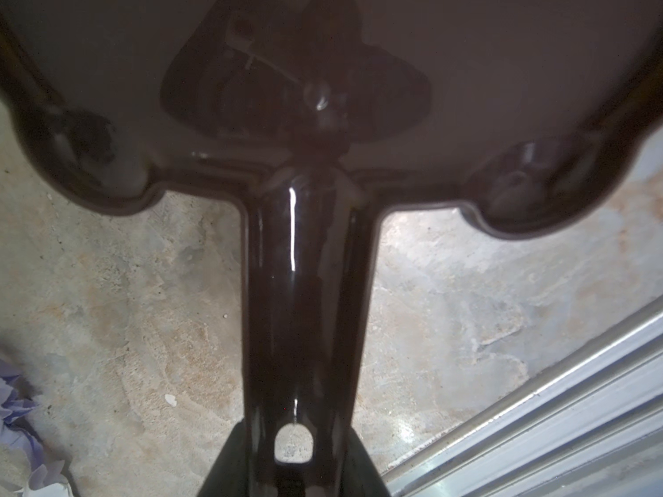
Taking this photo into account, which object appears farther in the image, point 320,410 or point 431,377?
point 431,377

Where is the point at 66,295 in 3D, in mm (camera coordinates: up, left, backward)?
(-21, 129, -125)

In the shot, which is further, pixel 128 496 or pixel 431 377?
pixel 128 496

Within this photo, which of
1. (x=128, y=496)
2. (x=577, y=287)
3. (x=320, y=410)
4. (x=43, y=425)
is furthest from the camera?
(x=128, y=496)

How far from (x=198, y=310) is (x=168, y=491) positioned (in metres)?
0.155

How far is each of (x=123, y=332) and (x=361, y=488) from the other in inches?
5.26

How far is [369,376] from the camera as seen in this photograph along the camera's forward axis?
0.147 metres

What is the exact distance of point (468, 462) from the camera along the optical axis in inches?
6.72

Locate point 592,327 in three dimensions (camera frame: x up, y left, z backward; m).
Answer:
(-0.031, -0.106, -0.139)

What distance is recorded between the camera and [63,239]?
0.376 ft

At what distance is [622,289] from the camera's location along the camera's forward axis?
0.434 feet

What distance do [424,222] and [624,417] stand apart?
136mm

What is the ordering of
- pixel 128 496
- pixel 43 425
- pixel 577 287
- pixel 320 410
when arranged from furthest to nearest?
pixel 128 496 → pixel 43 425 → pixel 577 287 → pixel 320 410

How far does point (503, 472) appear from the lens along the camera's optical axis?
0.173 m

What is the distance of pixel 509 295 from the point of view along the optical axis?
0.132 m

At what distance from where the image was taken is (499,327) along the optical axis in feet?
0.453

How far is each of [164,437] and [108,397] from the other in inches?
1.63

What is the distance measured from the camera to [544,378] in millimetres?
149

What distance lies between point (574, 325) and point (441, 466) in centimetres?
10.0

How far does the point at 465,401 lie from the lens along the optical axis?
0.155 metres

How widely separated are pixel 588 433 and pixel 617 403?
2.1 cm

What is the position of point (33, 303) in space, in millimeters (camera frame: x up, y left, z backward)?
(-25, 149, -126)

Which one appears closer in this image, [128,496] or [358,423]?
[358,423]
